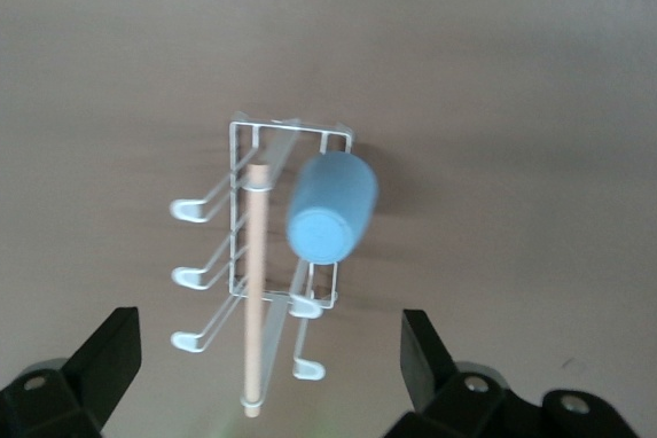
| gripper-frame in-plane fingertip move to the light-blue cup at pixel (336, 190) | Right by 1.6 in, up by 1.0 in |
